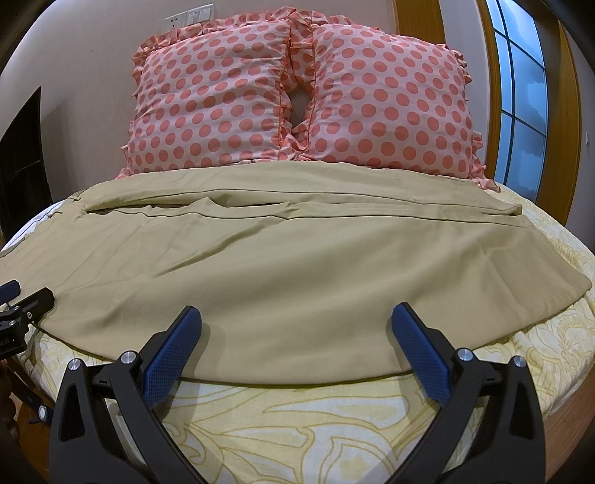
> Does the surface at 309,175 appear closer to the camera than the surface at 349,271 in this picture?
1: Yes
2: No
2
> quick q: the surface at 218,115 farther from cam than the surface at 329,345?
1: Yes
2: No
1
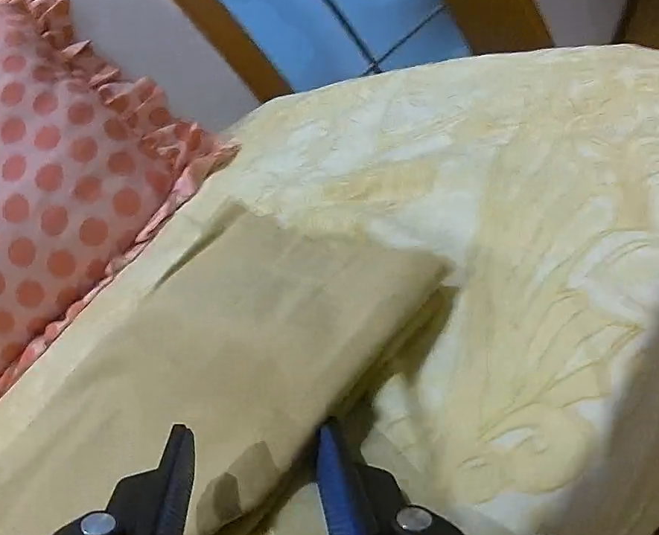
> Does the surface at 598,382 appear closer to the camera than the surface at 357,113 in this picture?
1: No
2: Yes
2
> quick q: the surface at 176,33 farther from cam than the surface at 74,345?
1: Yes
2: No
1
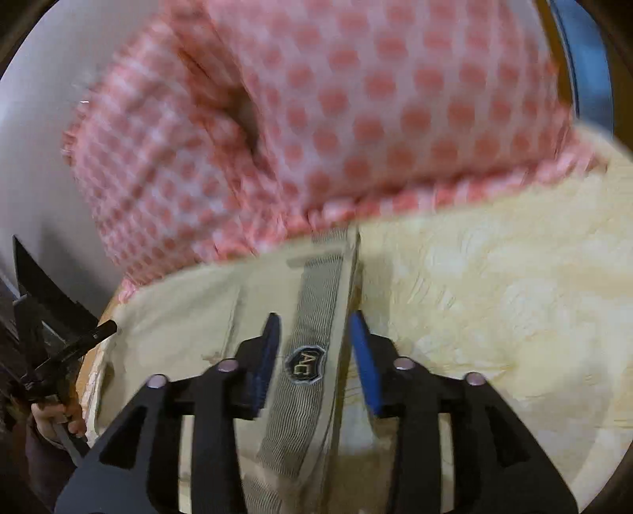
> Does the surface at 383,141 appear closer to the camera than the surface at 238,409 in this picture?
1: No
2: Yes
1
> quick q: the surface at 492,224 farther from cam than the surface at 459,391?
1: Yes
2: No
1
